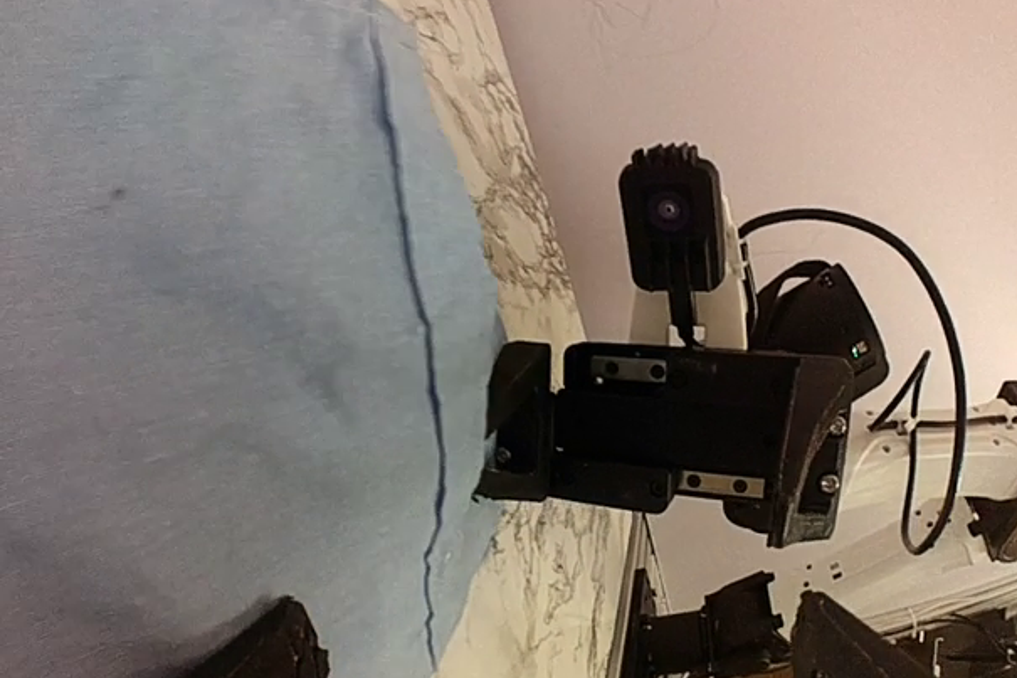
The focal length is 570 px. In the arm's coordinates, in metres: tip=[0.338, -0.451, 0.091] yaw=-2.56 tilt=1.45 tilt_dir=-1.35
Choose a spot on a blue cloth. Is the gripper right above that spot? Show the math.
Blue cloth: at (241, 239)
Where the gripper would land: (285, 641)
Gap right in the image ≈ -0.054 m
Gap up in the image ≈ 0.084 m
Image right, in the arm's axes = (cos(yaw), sin(yaw)) = (cos(-2.56), sin(-2.56)) = (-0.836, -0.549)
Image up, in the arm's axes = (-sin(yaw), cos(yaw)) = (0.549, -0.836)
Move = gap right × image right + gap up × image up = -0.054 × (-0.836, -0.549) + 0.084 × (0.549, -0.836) = (0.091, -0.041) m
Target = tip + move = (0.338, -0.451) + (0.091, -0.041) = (0.429, -0.492) m
Distance to move = √(0.091² + (-0.041)²) = 0.100 m
Lined up (within 0.02 m)? 0.100 ≥ 0.02, so no
